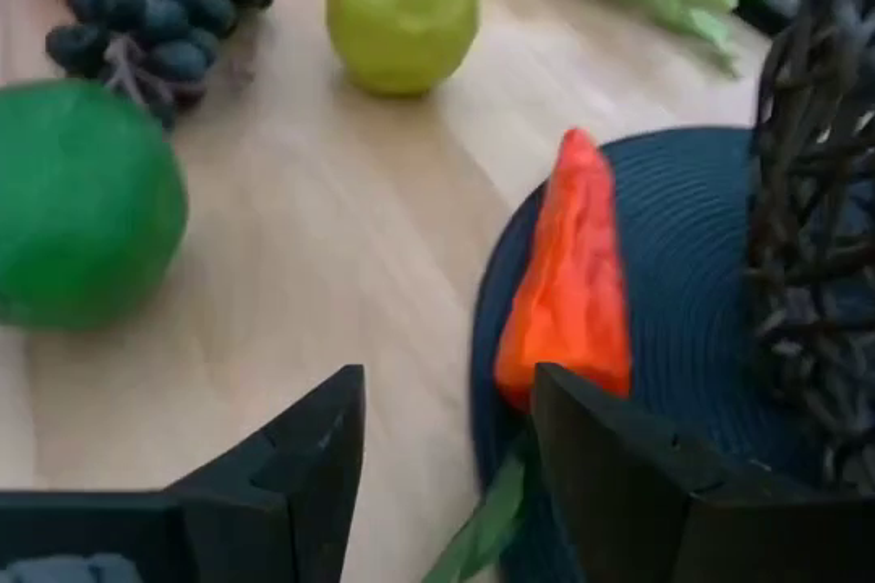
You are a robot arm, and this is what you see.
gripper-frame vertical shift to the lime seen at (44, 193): 34 mm up
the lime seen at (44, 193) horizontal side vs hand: Left
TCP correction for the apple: 9 mm left, 81 mm up
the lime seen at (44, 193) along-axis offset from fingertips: 35 mm
